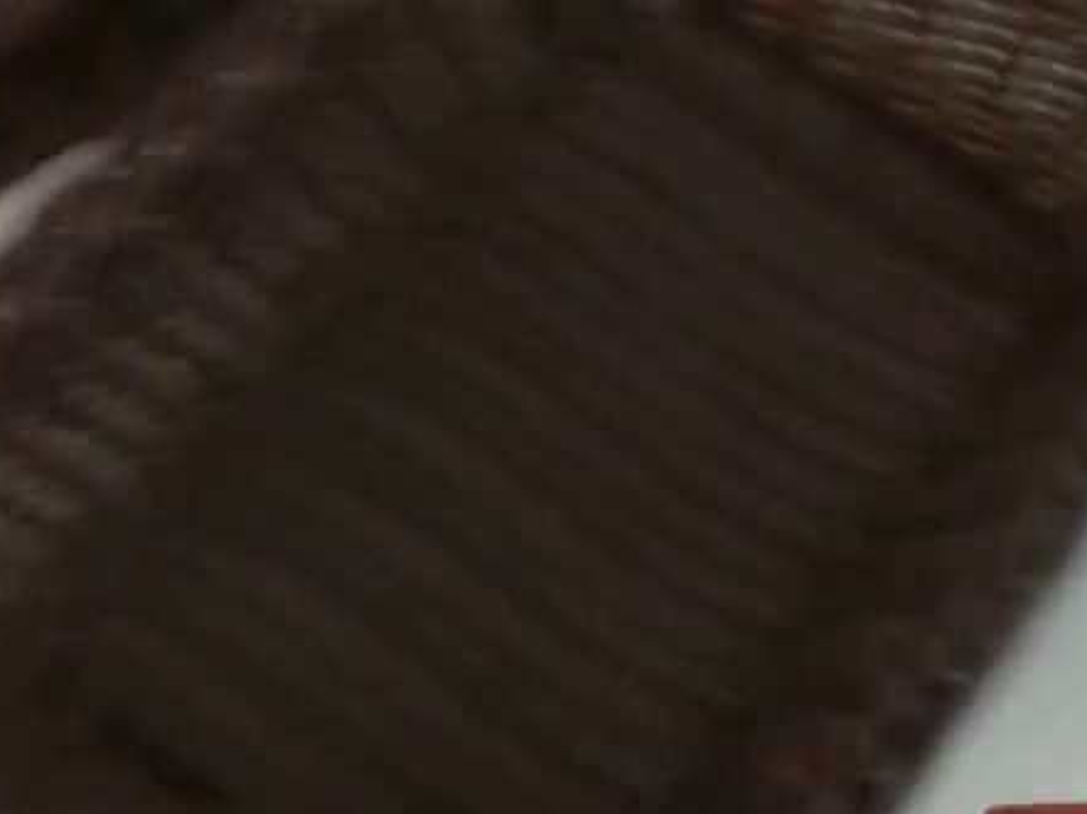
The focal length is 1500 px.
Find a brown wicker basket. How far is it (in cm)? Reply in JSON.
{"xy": [542, 429], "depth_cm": 32.5}
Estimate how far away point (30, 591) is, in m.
0.302
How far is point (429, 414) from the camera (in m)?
0.324
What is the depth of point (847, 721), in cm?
25.6
